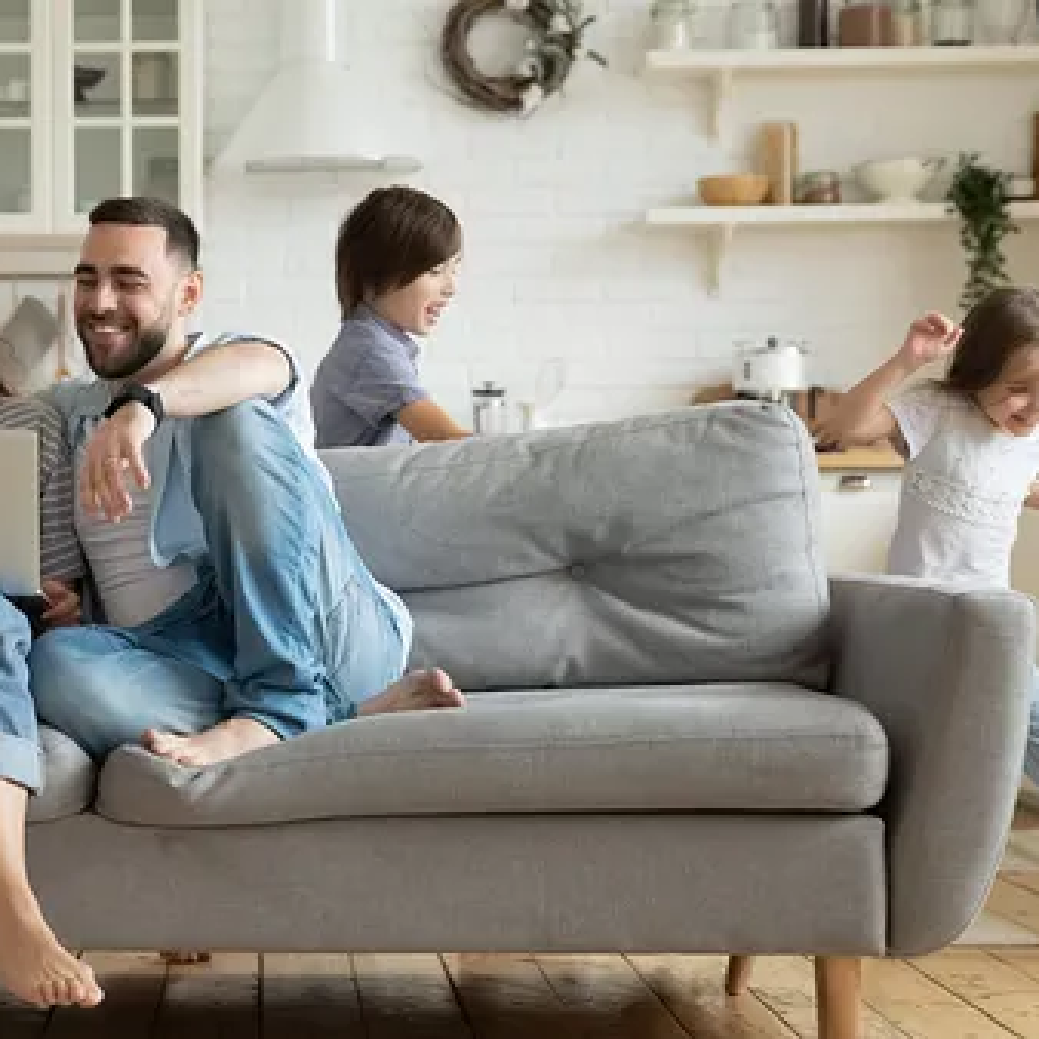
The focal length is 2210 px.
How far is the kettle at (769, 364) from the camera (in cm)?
584.0
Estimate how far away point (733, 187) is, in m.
6.055
